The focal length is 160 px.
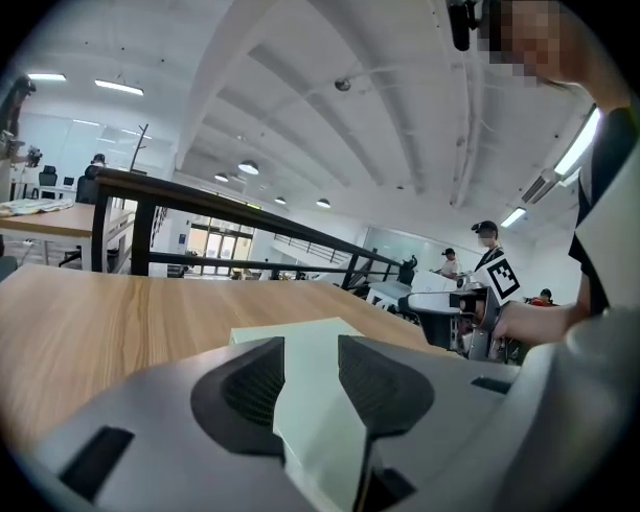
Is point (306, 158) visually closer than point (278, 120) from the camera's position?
No

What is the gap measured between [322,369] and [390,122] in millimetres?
3718

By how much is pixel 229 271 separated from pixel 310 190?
6280mm

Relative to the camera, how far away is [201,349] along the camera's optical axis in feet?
0.662

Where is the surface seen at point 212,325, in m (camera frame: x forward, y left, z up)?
(0.271, 0.218, -0.142)

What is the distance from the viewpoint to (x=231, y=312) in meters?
0.337

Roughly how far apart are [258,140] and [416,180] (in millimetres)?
5203

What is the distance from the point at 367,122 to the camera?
2889mm

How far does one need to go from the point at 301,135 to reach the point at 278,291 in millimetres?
5054

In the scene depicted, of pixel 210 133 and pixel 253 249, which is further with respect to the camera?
pixel 253 249

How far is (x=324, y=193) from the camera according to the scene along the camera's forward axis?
734.4cm

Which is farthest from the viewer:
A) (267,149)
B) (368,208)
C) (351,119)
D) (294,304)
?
(368,208)

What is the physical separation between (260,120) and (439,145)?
430.4cm

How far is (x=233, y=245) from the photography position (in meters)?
8.051

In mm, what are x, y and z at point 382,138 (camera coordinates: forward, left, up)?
(3255, -1534, 2879)

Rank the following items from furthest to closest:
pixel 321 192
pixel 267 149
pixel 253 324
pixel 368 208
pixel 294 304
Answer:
pixel 321 192
pixel 368 208
pixel 267 149
pixel 294 304
pixel 253 324

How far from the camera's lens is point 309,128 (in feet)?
11.803

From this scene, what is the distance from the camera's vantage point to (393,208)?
564.6 cm

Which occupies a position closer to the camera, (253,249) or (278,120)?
(278,120)

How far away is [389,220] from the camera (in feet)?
18.859

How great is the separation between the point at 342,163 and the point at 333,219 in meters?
2.513

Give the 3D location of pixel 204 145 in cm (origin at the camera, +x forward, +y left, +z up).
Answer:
(451.2, 435.7, 424.5)

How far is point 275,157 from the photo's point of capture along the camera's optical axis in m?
5.319
